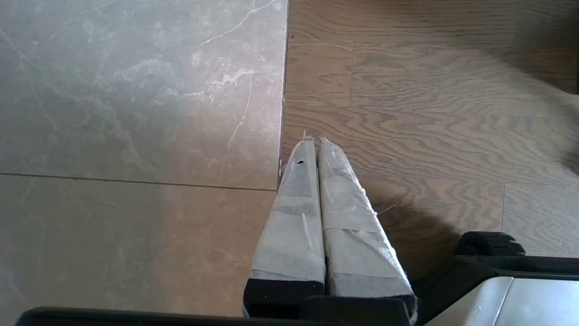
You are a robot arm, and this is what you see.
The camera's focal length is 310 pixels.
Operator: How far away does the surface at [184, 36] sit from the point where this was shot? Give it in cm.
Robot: 59.9 centimetres.
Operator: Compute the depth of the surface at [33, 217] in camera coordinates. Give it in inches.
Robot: 24.3 inches.
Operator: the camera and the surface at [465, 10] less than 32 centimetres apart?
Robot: No.
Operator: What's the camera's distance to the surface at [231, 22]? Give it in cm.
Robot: 59.8 centimetres.
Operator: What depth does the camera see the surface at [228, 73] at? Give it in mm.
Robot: 597 millimetres.
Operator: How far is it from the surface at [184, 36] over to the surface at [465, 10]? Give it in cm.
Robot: 54.6 centimetres.
